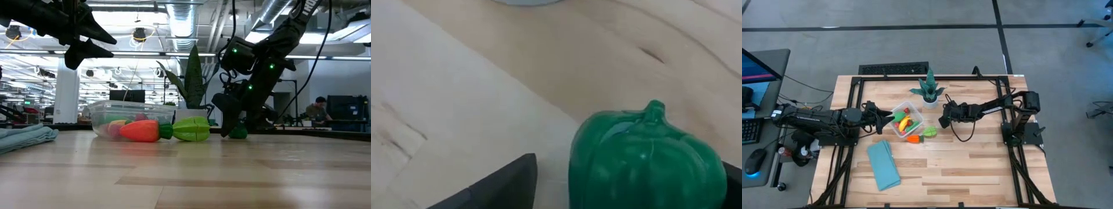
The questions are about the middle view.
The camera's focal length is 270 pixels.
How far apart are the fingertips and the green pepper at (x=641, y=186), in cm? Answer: approximately 3.9 centimeters
